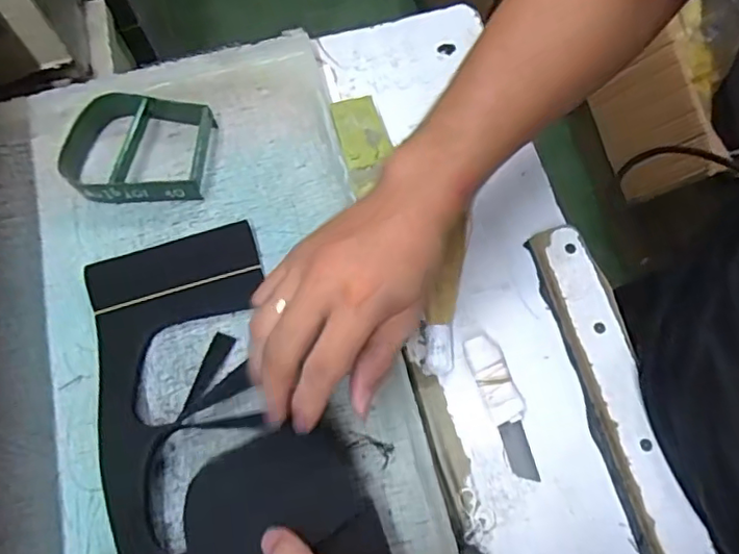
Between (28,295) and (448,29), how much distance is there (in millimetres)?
425

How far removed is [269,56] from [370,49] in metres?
0.098

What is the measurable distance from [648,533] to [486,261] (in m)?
0.221

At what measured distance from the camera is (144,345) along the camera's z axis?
42.6 centimetres

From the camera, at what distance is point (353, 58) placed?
0.554 meters

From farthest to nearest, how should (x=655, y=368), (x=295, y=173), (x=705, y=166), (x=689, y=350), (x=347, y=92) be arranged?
(x=705, y=166) > (x=347, y=92) > (x=295, y=173) > (x=655, y=368) > (x=689, y=350)

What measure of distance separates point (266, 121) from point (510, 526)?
1.178ft

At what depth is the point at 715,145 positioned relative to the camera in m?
0.928

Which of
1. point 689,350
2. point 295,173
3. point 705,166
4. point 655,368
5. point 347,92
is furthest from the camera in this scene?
point 705,166

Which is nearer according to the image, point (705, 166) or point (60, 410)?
point (60, 410)

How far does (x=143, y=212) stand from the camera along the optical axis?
46.7 cm

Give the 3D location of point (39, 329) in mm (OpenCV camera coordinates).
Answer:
(-240, 38, 436)

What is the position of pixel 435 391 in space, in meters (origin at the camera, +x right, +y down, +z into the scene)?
(0.049, 0.084, 0.445)

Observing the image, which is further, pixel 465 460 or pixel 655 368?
pixel 465 460

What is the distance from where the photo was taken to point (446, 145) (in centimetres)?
37.6

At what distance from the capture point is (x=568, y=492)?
1.389ft

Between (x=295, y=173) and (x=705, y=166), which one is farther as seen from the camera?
(x=705, y=166)

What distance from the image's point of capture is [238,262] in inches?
17.23

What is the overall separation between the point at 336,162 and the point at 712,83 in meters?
0.958

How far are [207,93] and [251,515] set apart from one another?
33.7 cm

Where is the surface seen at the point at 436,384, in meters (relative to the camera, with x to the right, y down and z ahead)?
(0.050, 0.080, 0.446)

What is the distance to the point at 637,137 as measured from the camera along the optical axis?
949 millimetres

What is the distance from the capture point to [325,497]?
0.354m
